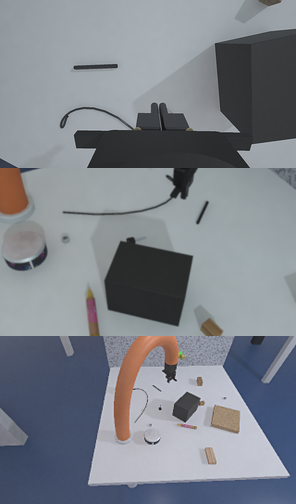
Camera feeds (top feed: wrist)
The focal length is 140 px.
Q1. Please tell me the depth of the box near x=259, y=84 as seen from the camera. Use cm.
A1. 16.4 cm

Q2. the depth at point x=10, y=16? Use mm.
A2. 249 mm

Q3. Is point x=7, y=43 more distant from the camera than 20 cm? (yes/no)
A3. yes

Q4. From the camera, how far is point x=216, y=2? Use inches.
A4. 8.9 in

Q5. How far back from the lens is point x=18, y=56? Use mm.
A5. 270 mm

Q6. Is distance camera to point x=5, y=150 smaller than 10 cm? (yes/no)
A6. no

